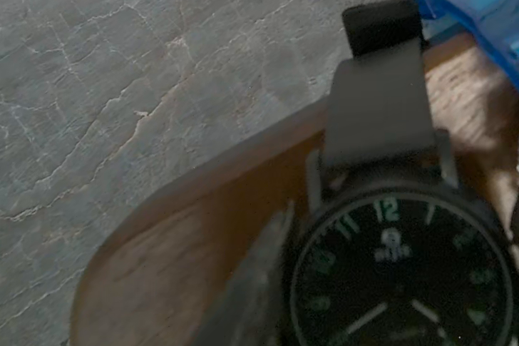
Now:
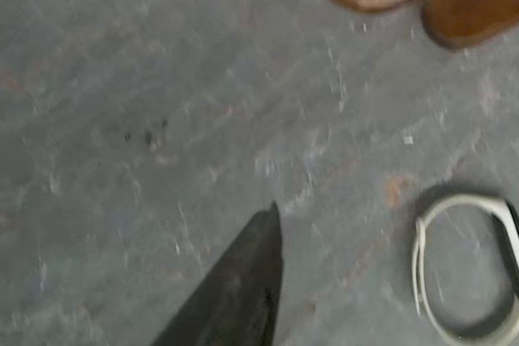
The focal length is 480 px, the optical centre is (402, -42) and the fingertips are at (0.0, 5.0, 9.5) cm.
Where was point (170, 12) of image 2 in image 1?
[77, 184]
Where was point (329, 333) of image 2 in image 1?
out of view
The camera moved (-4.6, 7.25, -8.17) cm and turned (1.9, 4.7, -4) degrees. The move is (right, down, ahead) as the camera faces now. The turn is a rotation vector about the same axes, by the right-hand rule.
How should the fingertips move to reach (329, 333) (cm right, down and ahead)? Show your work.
Match in image 1: out of view, so can't triangulate
Depth ≈ 24.8 cm
Right of the camera ≈ -3.8 cm
Down from the camera ≈ 18.2 cm
From the fingertips = (right, down, depth) - fingertips = (-3.8, 18.2, 24.8) - (0.0, 5.0, 9.5) = (-3.8, 13.2, 15.3) cm
Between the fingers? no
